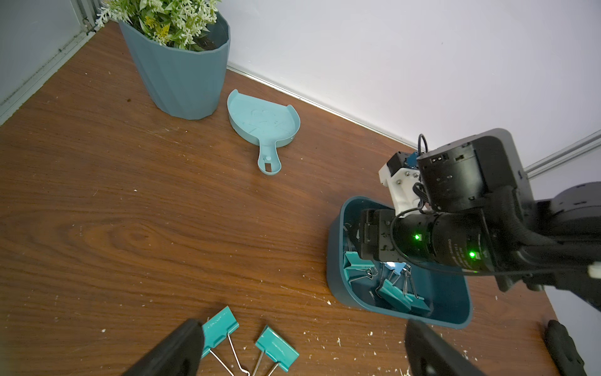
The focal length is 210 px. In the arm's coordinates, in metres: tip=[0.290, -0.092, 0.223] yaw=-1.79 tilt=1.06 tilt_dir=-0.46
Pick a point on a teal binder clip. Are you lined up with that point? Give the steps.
Teal binder clip: at (272, 346)
Spot straight below the gripper: (236, 330)
Error right in the picture ~ 0.047 m
Error up in the picture ~ -0.016 m
Picture right, in the arm's axes = (cos(yaw), sin(yaw)) = (cos(-1.79), sin(-1.79)) = (-0.217, -0.976)
Picture up, in the arm's axes = (-sin(yaw), cos(yaw)) = (0.976, -0.217)
Move = error right * picture right + error up * picture up = 0.047 * (-0.217, -0.976) + (-0.016) * (0.976, -0.217) = (-0.026, -0.042) m
Goal = tip + move = (0.290, -0.092) + (-0.026, -0.042) = (0.264, -0.134) m
Distance to move = sqrt((-0.026)**2 + (-0.042)**2) = 0.049 m
Lined up (within 0.02 m)? 0.049 >= 0.02, so no
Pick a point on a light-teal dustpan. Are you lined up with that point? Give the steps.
Light-teal dustpan: at (266, 123)
Spot straight below the gripper: (236, 330)
Error right in the picture ~ 0.007 m
Error up in the picture ~ 0.344 m
Picture right, in the arm's axes = (cos(yaw), sin(yaw)) = (cos(-1.79), sin(-1.79)) = (-0.217, -0.976)
Picture up, in the arm's axes = (-sin(yaw), cos(yaw)) = (0.976, -0.217)
Move = error right * picture right + error up * picture up = 0.007 * (-0.217, -0.976) + 0.344 * (0.976, -0.217) = (0.334, -0.081) m
Goal = tip + move = (0.290, -0.092) + (0.334, -0.081) = (0.624, -0.173) m
Distance to move = sqrt(0.334**2 + (-0.081)**2) = 0.344 m
Lined up (within 0.02 m)? 0.344 >= 0.02, so no
